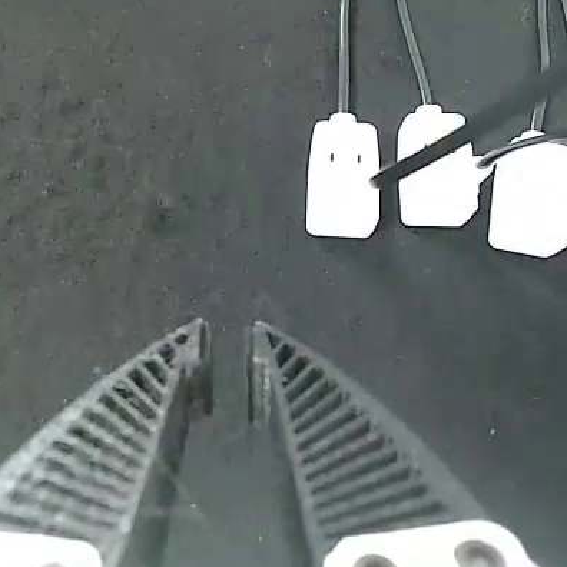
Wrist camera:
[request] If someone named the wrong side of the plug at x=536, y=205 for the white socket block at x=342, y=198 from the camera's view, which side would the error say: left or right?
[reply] right
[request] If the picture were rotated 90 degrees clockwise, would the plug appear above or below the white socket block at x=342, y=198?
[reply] below
